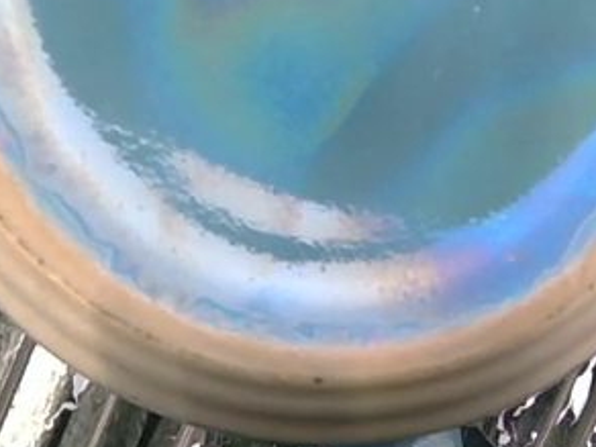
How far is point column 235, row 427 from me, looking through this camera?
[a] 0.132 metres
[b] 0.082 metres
[b]
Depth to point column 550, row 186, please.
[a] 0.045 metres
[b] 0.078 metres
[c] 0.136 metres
[b]
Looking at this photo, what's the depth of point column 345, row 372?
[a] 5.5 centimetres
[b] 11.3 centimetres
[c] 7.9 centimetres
[c]
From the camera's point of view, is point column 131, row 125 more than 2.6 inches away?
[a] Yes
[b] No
[a]
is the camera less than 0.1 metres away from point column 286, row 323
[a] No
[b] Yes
[b]
